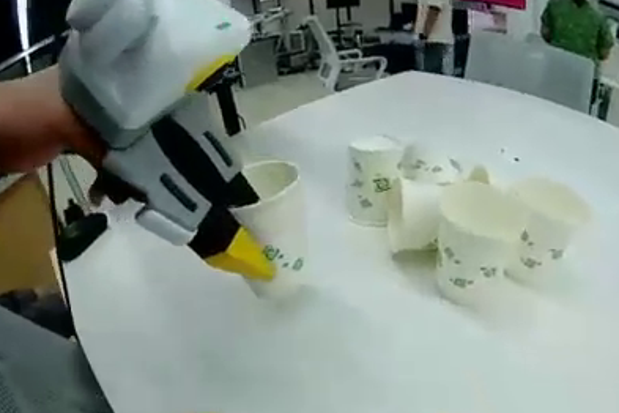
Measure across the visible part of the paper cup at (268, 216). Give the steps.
Real span ≈ 10.8 cm
Edges: (263, 161), (277, 297)
Span in pixels = √((277 − 263)² + (297 − 161)²) = 137 px
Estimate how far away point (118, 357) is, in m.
0.250
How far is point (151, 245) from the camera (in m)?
0.374
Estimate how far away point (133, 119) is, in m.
0.121
